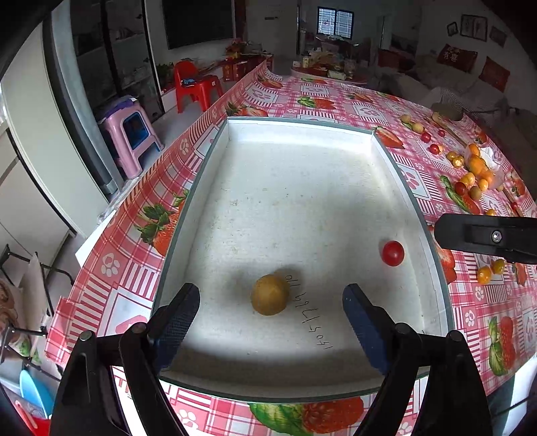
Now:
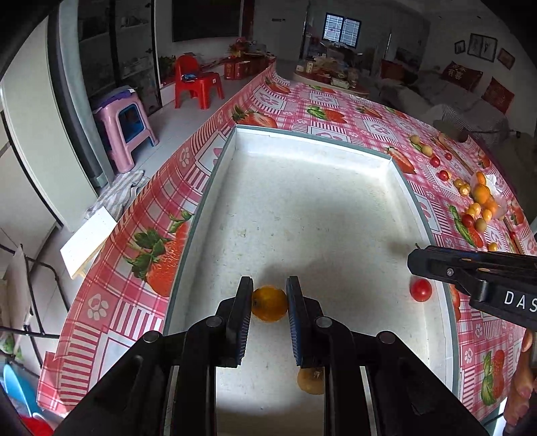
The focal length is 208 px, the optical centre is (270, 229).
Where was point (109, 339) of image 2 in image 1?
[118, 295]
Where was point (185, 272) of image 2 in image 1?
[184, 230]
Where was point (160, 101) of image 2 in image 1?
[162, 107]
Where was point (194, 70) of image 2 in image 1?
[192, 75]
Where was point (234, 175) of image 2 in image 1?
[228, 159]
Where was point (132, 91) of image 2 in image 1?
[133, 99]
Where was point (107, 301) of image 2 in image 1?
[118, 261]
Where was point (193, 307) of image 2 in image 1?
[191, 265]
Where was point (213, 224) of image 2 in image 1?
[209, 198]
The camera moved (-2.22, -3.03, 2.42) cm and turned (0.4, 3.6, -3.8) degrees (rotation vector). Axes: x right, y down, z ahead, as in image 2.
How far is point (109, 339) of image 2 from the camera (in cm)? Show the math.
In image 1: (118, 295)
Lens distortion: too large to triangulate
Depth by eye ≈ 9.3 cm
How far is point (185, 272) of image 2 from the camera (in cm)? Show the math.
In image 1: (184, 230)
Lens distortion: too large to triangulate
Depth by eye ≈ 12.3 cm
